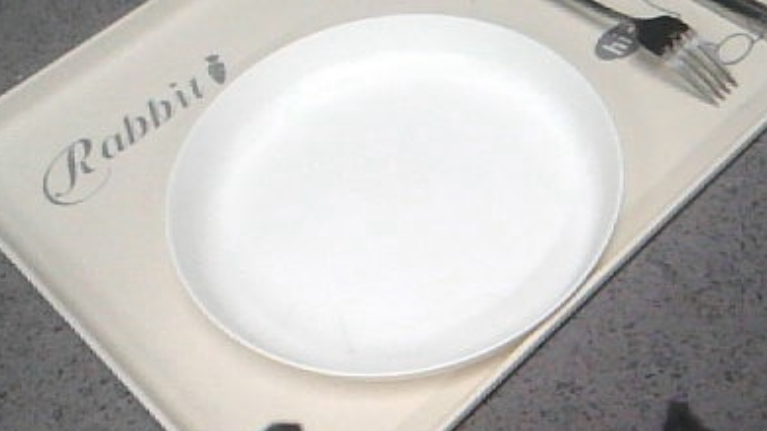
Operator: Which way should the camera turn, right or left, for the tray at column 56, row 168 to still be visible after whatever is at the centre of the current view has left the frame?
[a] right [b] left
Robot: b
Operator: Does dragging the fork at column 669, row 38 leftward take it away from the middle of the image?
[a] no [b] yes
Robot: a
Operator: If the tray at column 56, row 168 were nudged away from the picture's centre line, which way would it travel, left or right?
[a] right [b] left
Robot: b
